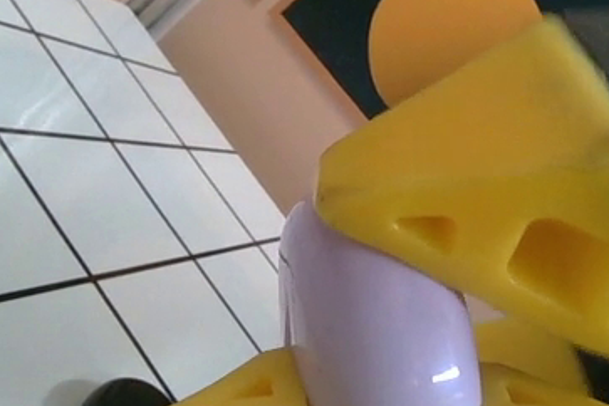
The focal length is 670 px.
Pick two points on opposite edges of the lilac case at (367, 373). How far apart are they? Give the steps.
Physical span: about 2.0 cm
Edge pixels: (305, 384), (477, 354)
Span in the image = sqrt((477 - 305)^2 + (384 - 354)^2) = 175 px
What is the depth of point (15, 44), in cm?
43.7
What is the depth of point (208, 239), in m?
0.467
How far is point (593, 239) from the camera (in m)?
0.071
